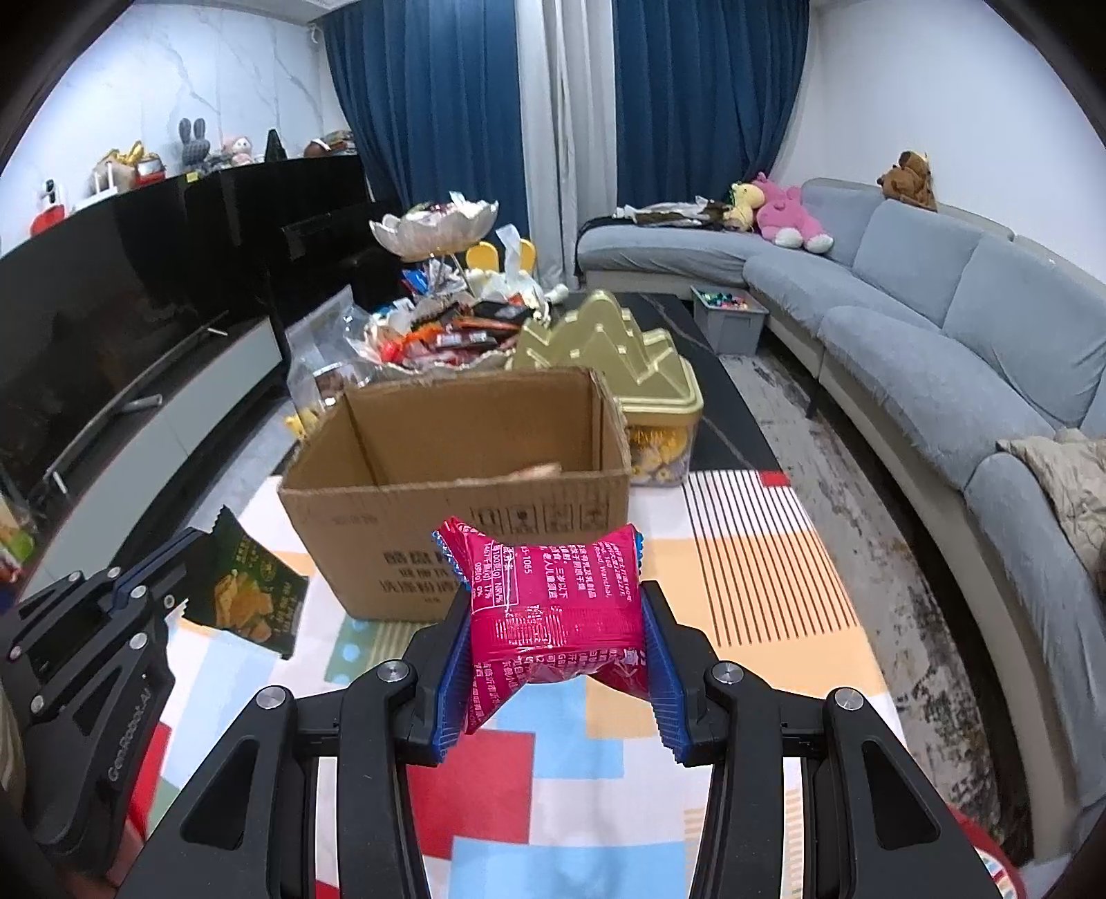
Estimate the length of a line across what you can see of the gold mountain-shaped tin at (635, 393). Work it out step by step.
Actual span ~ 18.4 cm
Edge pixels: (558, 320), (691, 446)
Span in the image = sqrt((691 - 558)**2 + (446 - 320)**2) = 183 px
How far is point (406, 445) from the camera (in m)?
0.385
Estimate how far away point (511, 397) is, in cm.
36.3
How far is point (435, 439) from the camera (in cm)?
38.3
